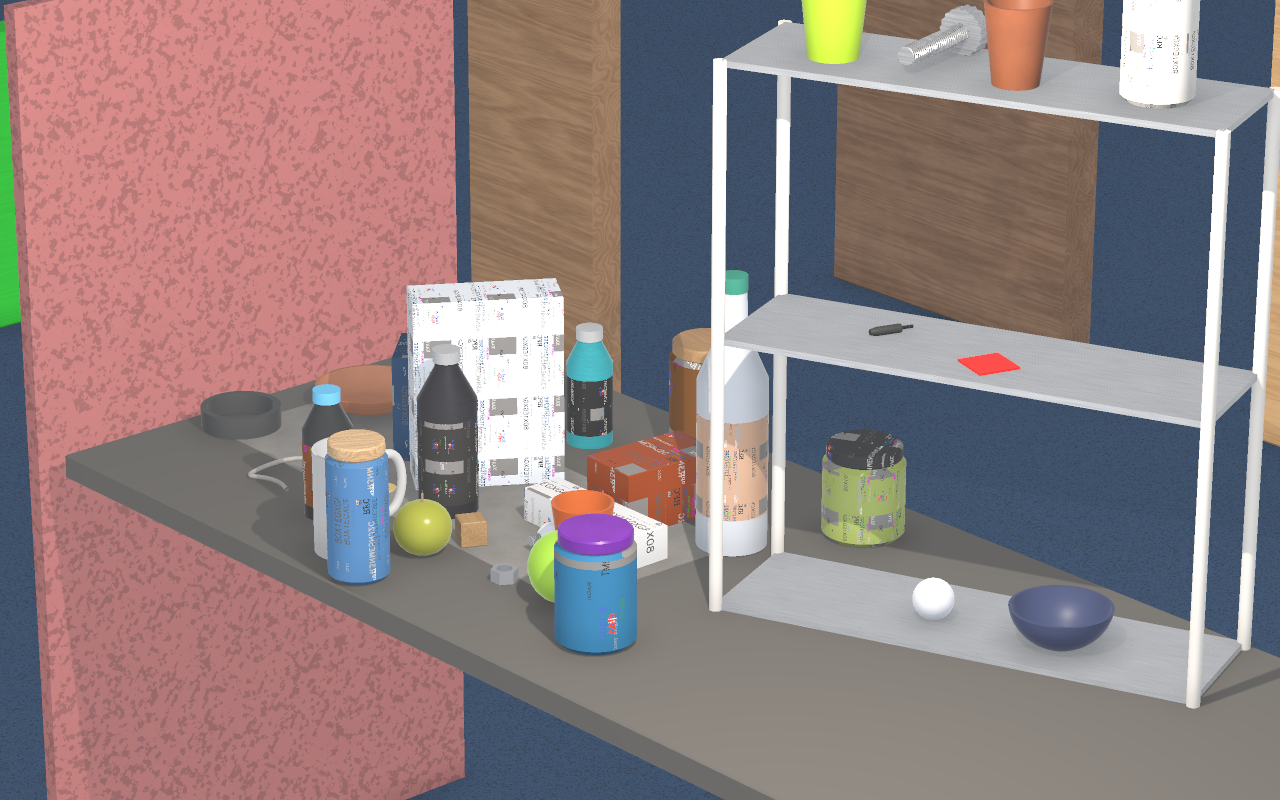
Prompt: What is the distance between the box at (497, 370) and the nut at (504, 574), measured point to point (meters)?
Response: It's about 0.30 meters.

Prompt: What's the distance to the bottle at (737, 438) from the camera position (meters)?
Response: The depth is 4.40 meters.

Prompt: Tell me how far into the scene the box at (497, 370) sits, measured from the camera. (Unit: meters)
Response: About 4.58 meters.

Prompt: What distance is the nut at (504, 574) from the camera at (meters)?
Response: It's 4.37 meters away.

Prompt: What's the range from the camera to the spot at (205, 25) (meters)?
Response: The spot at (205, 25) sits about 4.73 meters away.

Prompt: Depth to the spot at (842, 501), please. (Unit: meters)
Response: It's roughly 4.45 meters from the lens.

Prompt: Tell me how far into the scene the spot at (428, 451) sits, measured from the camera. (Unit: meters)
Response: It's 4.52 meters away.

Prompt: What's the distance to the spot at (901, 606) from the camera position (meters)?
Response: Roughly 4.31 meters.

